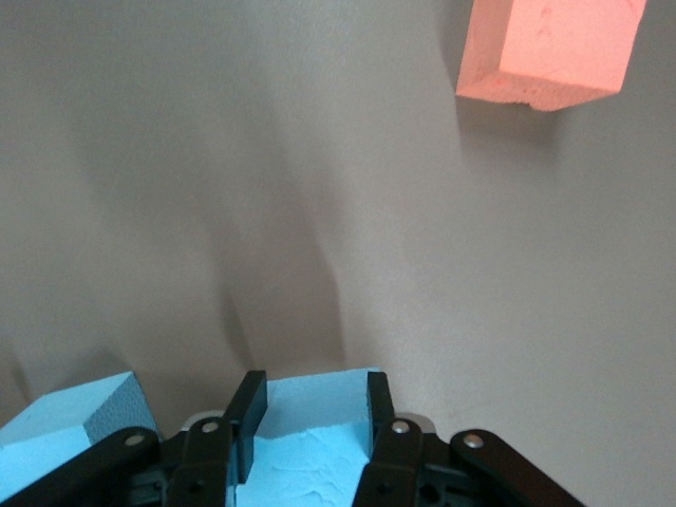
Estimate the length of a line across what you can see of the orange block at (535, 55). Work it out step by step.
Physical size ≈ 7.8 cm
Edges: (464, 55), (630, 55)
Size in the image = 630 − 464 = 166 px
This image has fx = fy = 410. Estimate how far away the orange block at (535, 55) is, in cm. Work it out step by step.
Distance = focal length × physical size ÷ size in the image = 410 × 7.8 ÷ 166 = 19.3 cm
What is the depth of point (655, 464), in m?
0.298
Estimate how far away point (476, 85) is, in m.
0.212
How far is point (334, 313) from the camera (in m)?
0.261
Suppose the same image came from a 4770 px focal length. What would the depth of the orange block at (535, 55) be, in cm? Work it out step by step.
Distance = focal length × physical size ÷ size in the image = 4770 × 7.8 ÷ 166 = 224.1 cm
